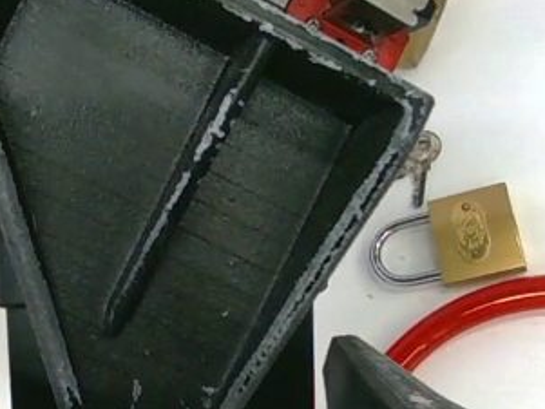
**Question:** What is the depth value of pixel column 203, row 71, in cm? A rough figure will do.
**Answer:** approximately 11 centimetres

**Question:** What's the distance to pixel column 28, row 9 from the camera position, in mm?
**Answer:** approximately 105 millimetres

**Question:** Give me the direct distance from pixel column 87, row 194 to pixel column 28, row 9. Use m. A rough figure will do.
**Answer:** approximately 0.03 metres

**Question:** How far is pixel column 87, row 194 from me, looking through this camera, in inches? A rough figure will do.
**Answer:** approximately 4 inches

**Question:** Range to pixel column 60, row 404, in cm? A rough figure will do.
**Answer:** approximately 11 centimetres

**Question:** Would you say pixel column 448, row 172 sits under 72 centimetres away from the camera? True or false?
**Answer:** true

